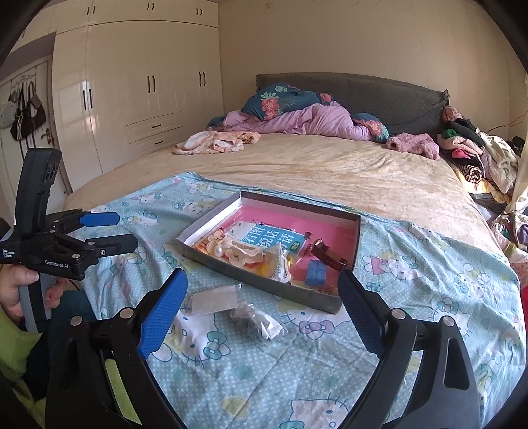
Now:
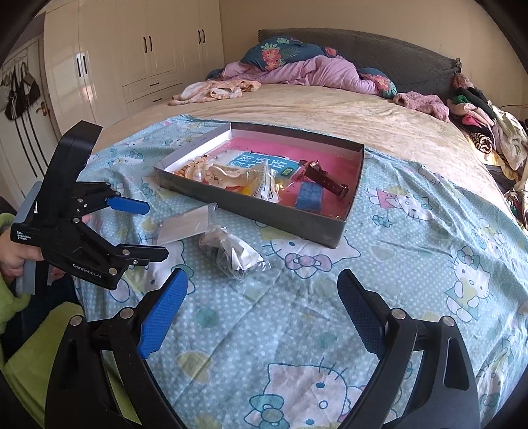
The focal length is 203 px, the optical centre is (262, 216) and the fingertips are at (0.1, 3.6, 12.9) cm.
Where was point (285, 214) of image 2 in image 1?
[297, 290]
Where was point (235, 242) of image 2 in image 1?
[262, 317]
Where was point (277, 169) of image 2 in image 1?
[286, 244]
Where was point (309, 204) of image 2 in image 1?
[316, 281]
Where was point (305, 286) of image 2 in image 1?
[315, 345]
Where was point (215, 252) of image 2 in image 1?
[245, 324]
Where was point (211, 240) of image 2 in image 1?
[242, 315]
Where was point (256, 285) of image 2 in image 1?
[277, 346]
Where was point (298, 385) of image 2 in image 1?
[313, 413]
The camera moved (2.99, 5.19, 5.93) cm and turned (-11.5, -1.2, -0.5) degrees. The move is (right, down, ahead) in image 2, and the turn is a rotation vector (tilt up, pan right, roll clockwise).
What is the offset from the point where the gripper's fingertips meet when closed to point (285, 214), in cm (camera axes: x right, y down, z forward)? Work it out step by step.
Match in image 1: (297, 290)
Lens distortion: too large to triangulate
Depth: about 21.2 cm
Right of the camera = (x - centre x) * depth / focal length = (285 - 262) * 21.2 / 203 = 2.4 cm
Down from the camera = (y - centre y) * depth / focal length = (214 - 216) * 21.2 / 203 = -0.2 cm
From the fingertips = (right, down, depth) - fingertips = (2.4, -0.2, 21.2) - (0.1, 3.6, 12.9) = (2.3, -3.8, 8.3) cm
If I closed now, would that point be between the fingertips? no
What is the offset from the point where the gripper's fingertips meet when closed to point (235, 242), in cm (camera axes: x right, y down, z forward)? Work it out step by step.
Match in image 1: (262, 317)
Lens distortion: small
Without the rotation = (262, 317) rotated by (11.5, 1.2, 0.5) degrees = (265, 270)
Shift in x = 265 - 235 = 30 px
Pixels from centre = 265 - 262 = 3 px
Depth = (focal length * move right - pixels from centre * move ahead) / shift = (203 * 2.99 - 3 * 5.93) / 30 = (606.97 - 17.79) / 30 = 589.18 / 30 = 19.6 cm
Right of the camera = (x - centre x) * depth / focal length = (235 - 262) * 19.6 / 203 = -2.6 cm
Down from the camera = (y - centre y) * depth / focal length = (242 - 216) * 19.6 / 203 = 2.5 cm
From the fingertips = (right, down, depth) - fingertips = (-2.6, 2.5, 19.6) - (0.1, 3.6, 12.9) = (-2.7, -1.1, 6.7) cm
If I closed now, would that point be between the fingertips? no
